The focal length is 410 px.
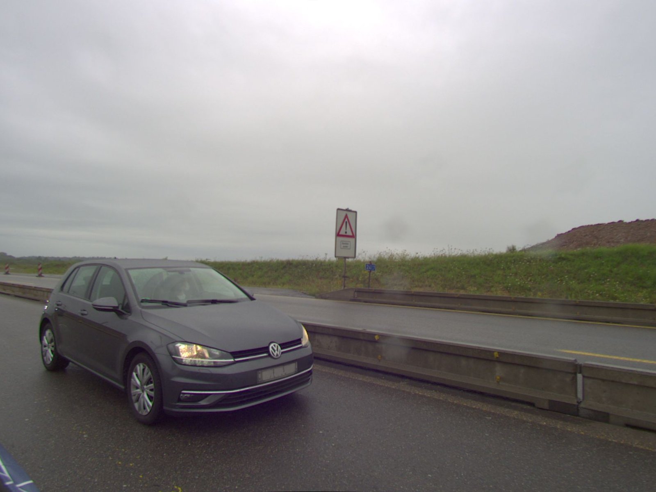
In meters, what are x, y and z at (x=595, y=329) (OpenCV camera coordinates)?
(6.37, 1.94, 9.97)

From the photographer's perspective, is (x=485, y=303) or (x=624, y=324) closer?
(x=624, y=324)

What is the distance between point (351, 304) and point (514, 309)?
5112 millimetres

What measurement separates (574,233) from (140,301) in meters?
31.2

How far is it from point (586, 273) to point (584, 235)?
1357 centimetres

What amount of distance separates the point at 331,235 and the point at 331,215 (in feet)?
2.65

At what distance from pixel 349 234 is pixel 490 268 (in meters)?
7.10

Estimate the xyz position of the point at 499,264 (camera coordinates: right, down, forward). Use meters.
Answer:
(8.39, 0.86, 20.23)

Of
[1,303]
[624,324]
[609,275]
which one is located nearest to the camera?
[624,324]

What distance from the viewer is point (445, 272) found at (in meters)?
21.2

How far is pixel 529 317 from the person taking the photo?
35.0 ft

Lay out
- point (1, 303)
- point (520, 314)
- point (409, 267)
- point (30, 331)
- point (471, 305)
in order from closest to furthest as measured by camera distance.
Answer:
point (30, 331) → point (520, 314) → point (471, 305) → point (1, 303) → point (409, 267)

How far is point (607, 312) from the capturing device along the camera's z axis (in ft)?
32.6

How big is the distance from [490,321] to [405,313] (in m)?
2.27

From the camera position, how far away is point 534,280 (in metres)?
17.8

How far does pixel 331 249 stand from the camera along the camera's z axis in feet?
56.3

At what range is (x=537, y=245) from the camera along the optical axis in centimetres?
3003

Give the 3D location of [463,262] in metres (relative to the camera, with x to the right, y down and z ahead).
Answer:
(7.12, 0.85, 21.82)

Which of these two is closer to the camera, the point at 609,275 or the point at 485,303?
the point at 485,303

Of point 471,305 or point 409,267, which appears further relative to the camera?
point 409,267

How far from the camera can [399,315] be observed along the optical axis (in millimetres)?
11129

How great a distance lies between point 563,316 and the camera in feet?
34.1

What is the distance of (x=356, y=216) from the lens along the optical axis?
17.6 m
